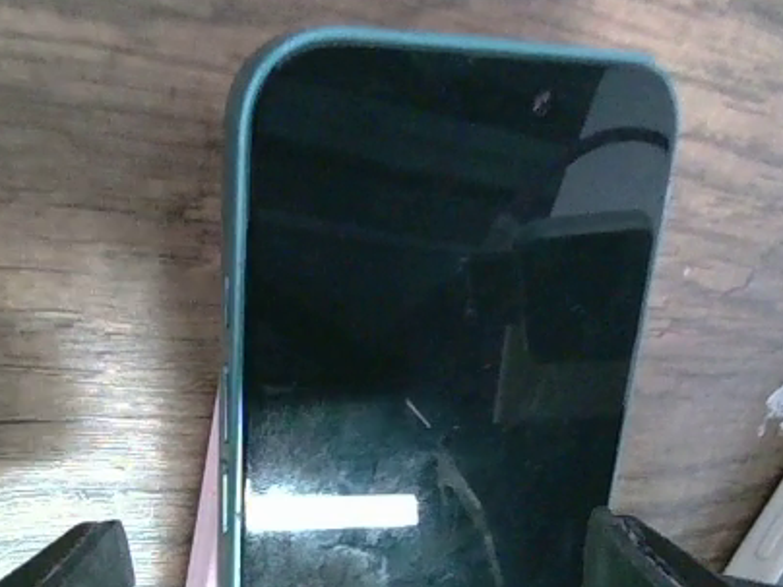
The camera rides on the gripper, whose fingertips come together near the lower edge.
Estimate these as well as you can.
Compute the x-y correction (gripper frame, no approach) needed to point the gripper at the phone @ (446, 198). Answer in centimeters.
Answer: It's 1.2cm right and 4.0cm up in the gripper's frame.
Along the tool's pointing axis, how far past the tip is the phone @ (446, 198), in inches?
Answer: Still 1.0in.
